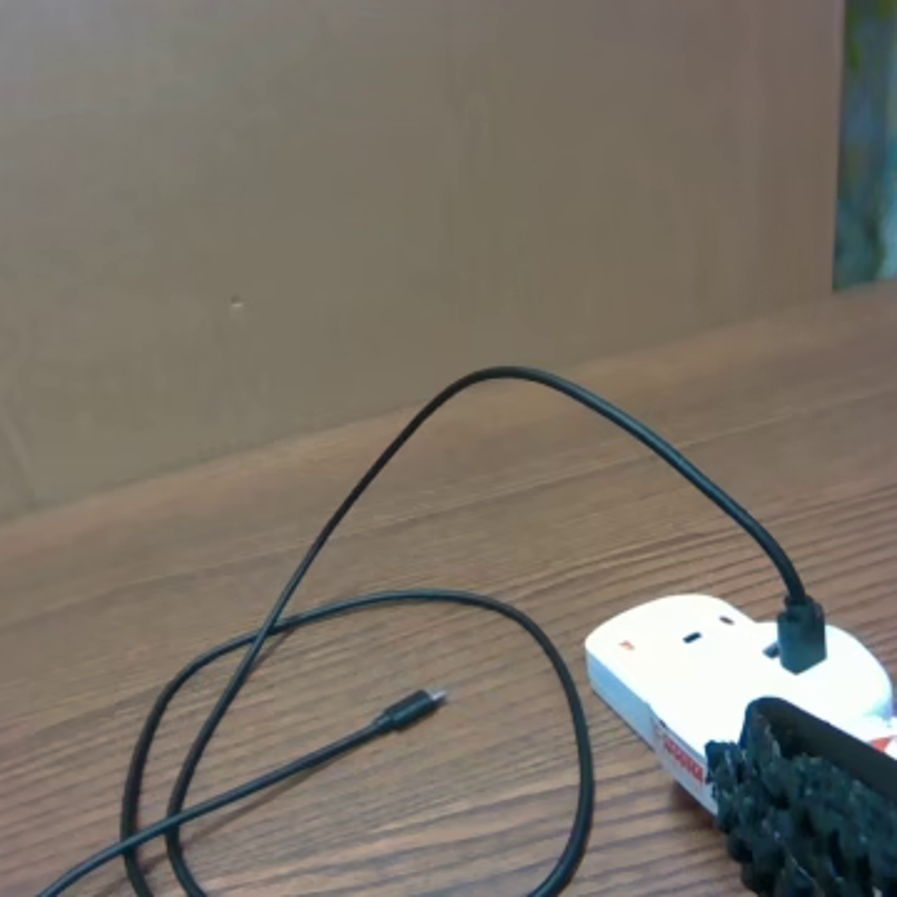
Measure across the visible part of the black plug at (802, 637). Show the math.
Actual size ≈ 2.4 cm
Edge pixels: (802, 599), (802, 671)
Size in the image = 671 - 599 = 72 px
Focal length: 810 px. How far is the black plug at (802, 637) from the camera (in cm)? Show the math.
Distance from the camera = focal length × actual size / size in the image = 810 × 2.4 / 72 = 27.0 cm
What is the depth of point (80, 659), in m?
0.440
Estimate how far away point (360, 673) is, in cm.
37.9
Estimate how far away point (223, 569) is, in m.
0.491
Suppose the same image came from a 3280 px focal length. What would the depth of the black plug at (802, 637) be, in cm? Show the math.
Distance from the camera = focal length × actual size / size in the image = 3280 × 2.4 / 72 = 109.3 cm
